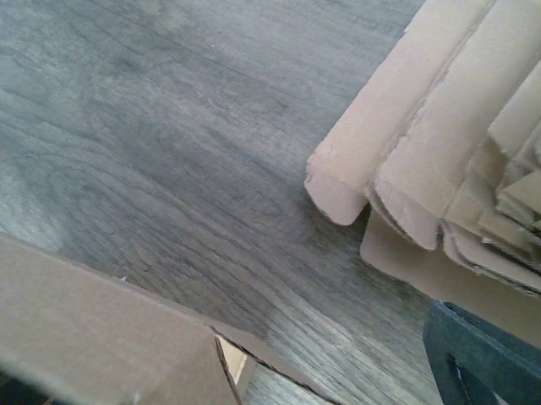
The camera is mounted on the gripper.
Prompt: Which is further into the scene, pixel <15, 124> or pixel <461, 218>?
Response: pixel <15, 124>

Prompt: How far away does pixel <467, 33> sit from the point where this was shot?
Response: 315 millimetres

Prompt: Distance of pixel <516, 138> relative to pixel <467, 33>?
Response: 153 millimetres

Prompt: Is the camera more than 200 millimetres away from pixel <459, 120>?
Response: yep

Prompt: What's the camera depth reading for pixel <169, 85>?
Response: 326 millimetres

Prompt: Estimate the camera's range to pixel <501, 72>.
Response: 284 millimetres

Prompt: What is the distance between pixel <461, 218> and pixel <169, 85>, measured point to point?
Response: 285 millimetres

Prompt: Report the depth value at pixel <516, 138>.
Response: 223 millimetres

